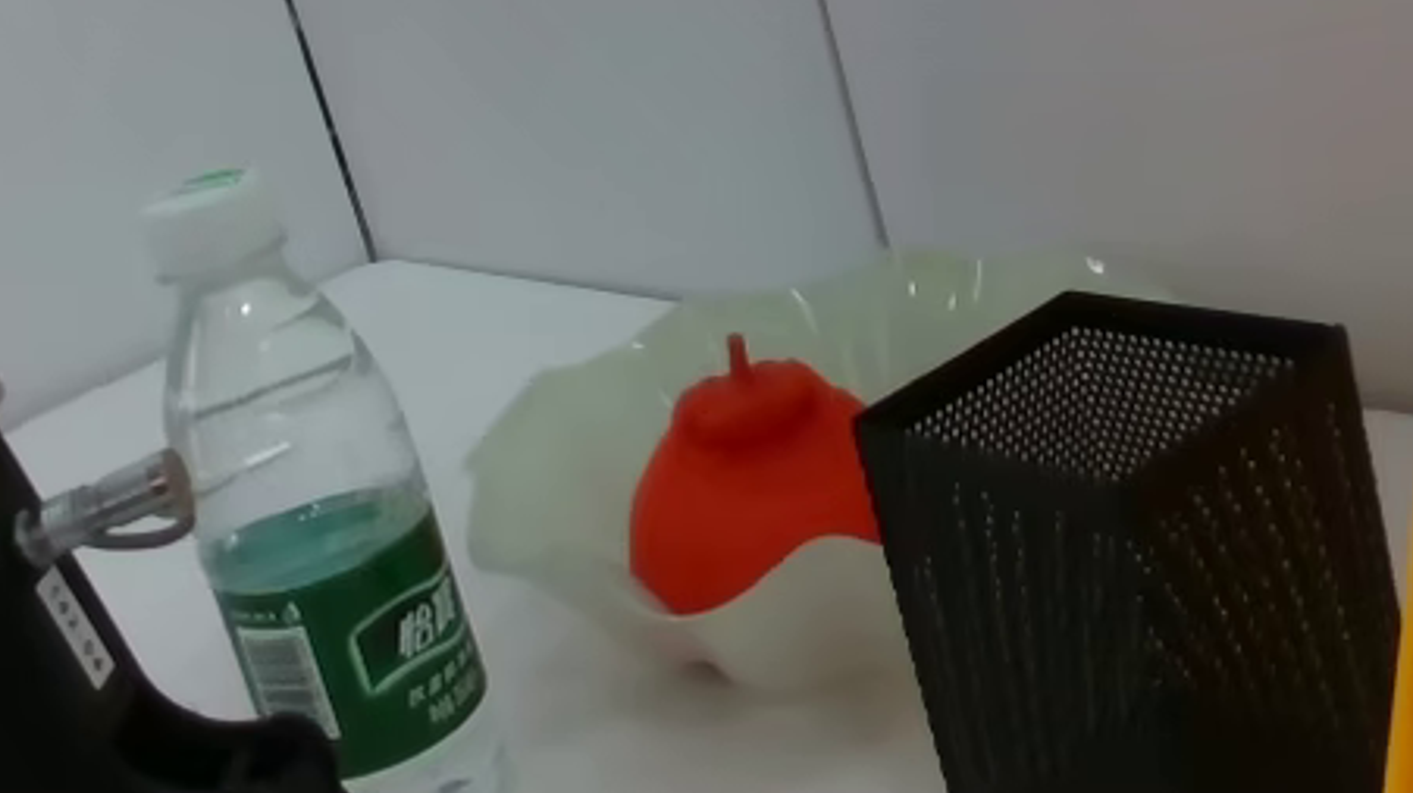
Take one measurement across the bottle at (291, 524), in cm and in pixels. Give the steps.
Real size ≈ 5.7 cm
Edge pixels: (202, 553), (423, 483)
Size in the image = √((423 − 202)² + (553 − 483)²) = 232 px
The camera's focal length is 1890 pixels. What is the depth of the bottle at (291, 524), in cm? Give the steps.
Distance from the camera = focal length × real size ÷ size in the image = 1890 × 5.7 ÷ 232 = 46.4 cm
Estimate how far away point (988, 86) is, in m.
0.652
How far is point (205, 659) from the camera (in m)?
0.633
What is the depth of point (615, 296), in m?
0.876
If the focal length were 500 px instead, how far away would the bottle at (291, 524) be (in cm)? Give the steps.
Distance from the camera = focal length × real size ÷ size in the image = 500 × 5.7 ÷ 232 = 12.3 cm
